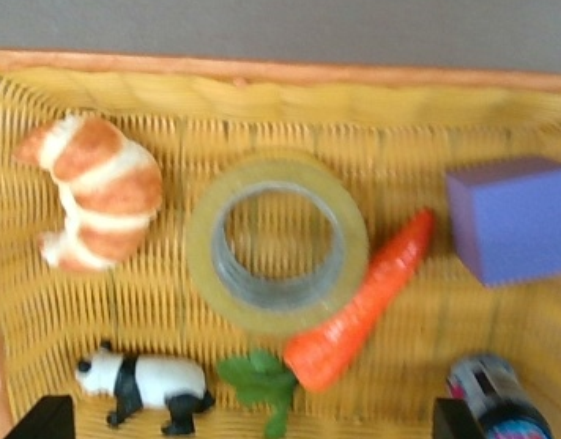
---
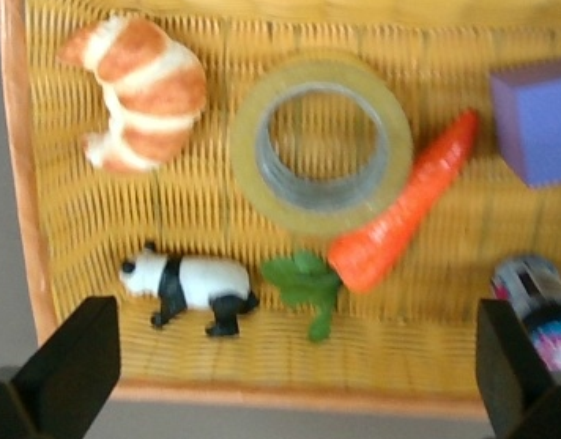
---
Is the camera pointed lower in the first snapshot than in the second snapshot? no
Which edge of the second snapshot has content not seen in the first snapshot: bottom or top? bottom
